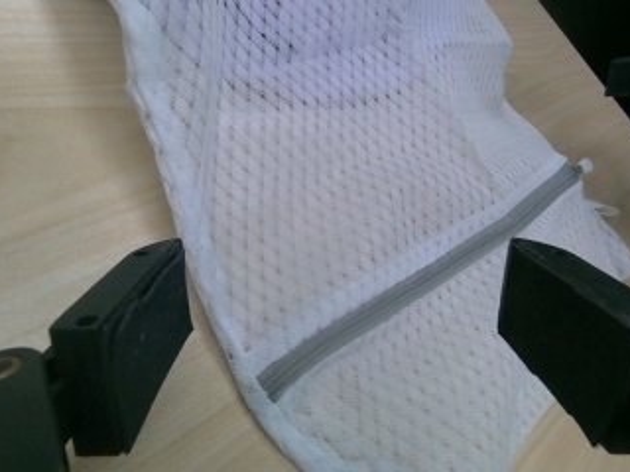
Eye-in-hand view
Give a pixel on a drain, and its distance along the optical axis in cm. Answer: Drain not visible.
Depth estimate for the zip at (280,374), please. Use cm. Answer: Around 14.1 centimeters.
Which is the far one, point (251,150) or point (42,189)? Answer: Point (251,150).
